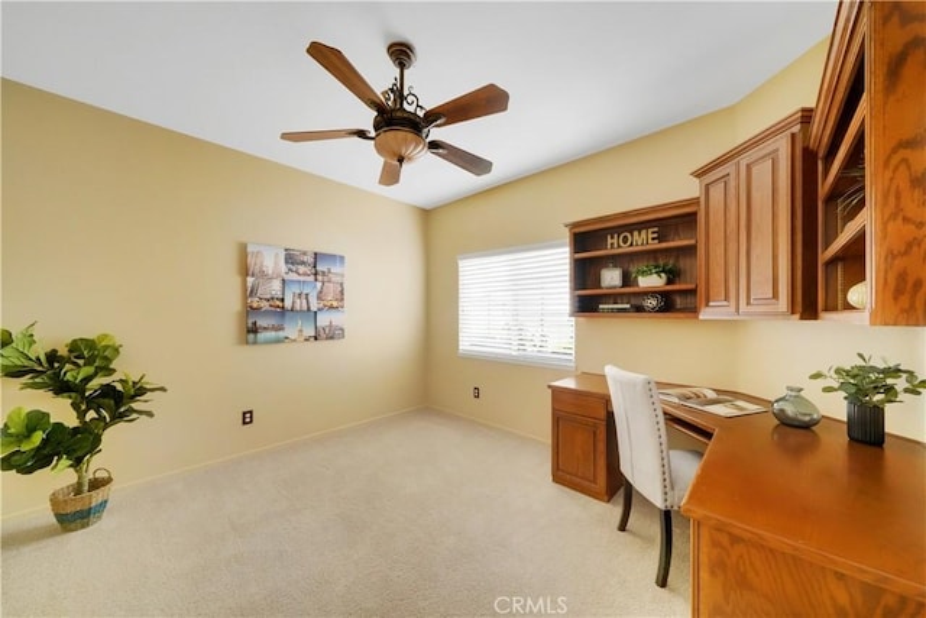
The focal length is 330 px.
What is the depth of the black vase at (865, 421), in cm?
131.0
